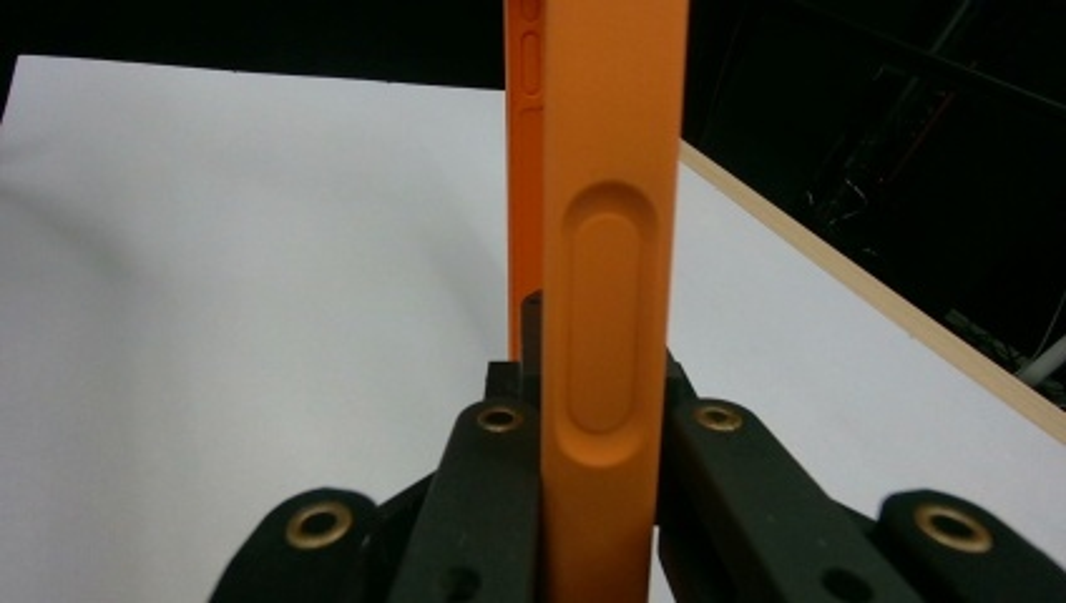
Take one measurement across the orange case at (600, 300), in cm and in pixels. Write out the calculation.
Actual span ≈ 1.3 cm
Edges: (544, 298), (667, 303)
Apparent span = √((667 − 544)² + (303 − 298)²) = 123 px
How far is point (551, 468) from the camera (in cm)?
6.3
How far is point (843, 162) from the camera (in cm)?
173.6
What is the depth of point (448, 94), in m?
0.51
